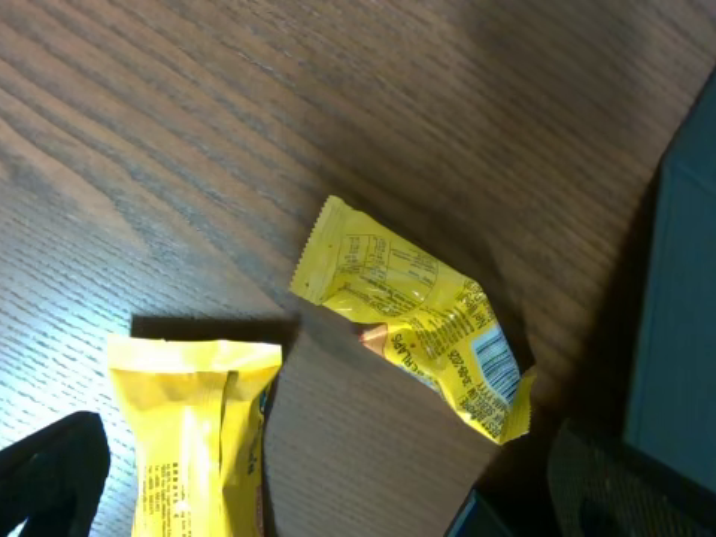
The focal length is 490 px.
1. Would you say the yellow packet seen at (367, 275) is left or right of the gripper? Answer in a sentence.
For alignment with the yellow packet seen at (367, 275), the direction of travel is right.
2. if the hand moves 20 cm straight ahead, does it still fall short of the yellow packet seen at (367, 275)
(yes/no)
No.
